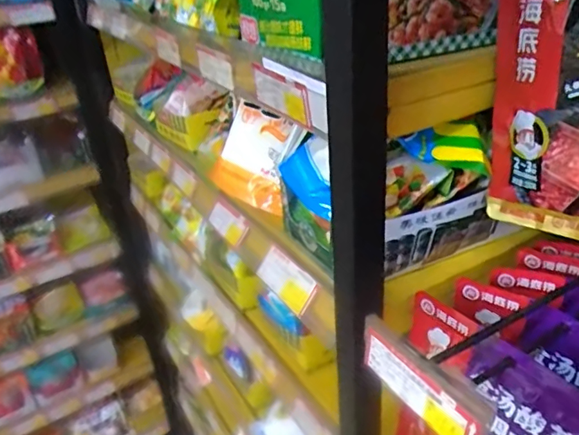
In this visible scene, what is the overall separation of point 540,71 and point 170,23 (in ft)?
1.50

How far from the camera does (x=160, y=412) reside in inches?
68.30

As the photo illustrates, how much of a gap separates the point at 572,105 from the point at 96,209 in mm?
1298

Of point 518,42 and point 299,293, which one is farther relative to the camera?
point 299,293

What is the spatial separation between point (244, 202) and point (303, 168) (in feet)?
0.51

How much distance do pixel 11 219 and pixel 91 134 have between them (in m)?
0.29

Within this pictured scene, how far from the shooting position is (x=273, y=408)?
84.4 cm

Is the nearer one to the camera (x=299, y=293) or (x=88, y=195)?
(x=299, y=293)

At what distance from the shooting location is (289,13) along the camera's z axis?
1.237 ft

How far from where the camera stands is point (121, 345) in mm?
1564

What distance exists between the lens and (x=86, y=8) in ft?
3.72

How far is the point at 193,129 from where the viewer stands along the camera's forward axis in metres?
0.81

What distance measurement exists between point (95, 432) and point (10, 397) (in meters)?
0.39

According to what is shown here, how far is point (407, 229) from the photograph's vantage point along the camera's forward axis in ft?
1.47

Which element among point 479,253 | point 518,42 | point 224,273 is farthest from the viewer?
point 224,273

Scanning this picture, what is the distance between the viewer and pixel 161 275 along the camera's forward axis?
1.36 m

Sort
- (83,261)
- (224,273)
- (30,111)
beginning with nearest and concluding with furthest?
(224,273)
(30,111)
(83,261)

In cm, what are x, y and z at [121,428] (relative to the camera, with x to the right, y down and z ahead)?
(-56.7, 71.3, 173.7)

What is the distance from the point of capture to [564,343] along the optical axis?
417mm

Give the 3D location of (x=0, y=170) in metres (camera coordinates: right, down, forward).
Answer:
(-0.768, -0.124, 1.370)

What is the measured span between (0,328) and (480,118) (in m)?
1.33

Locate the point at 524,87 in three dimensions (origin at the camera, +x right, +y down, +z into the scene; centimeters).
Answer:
(17.5, -9.7, 38.3)
